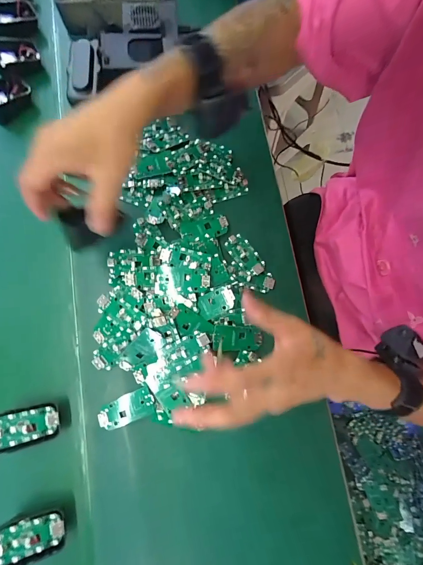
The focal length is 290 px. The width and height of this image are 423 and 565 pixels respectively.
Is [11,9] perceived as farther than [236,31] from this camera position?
Yes

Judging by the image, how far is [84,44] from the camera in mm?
430

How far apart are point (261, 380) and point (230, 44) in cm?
31.8

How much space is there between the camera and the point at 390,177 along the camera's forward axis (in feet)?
1.22

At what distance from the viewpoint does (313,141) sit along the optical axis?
3.902 ft

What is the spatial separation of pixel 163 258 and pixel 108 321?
0.340 ft

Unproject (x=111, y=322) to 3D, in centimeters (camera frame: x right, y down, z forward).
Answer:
(-12.4, 5.0, 36.0)

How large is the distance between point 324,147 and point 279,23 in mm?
1073

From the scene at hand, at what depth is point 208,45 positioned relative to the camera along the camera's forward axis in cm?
27.6

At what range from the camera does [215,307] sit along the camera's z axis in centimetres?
36.3

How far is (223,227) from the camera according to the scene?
39.5 centimetres

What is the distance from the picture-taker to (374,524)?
0.60 m

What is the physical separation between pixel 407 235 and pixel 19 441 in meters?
0.52

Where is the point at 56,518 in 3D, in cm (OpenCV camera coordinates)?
(-17.0, 25.9, 32.1)

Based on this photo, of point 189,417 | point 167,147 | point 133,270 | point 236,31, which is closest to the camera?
point 189,417

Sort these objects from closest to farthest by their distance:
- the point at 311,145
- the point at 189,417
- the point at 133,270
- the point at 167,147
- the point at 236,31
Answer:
the point at 189,417 < the point at 236,31 < the point at 133,270 < the point at 167,147 < the point at 311,145

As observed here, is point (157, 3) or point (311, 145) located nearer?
point (157, 3)

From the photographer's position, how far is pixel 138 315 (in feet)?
1.18

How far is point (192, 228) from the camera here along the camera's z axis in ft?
1.29

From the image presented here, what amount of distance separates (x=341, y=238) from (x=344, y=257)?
0.03 metres

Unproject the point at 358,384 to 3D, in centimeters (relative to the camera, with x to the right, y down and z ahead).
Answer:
(14.4, 10.0, 28.7)

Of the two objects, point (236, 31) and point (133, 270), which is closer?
point (236, 31)

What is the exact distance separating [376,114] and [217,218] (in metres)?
0.22
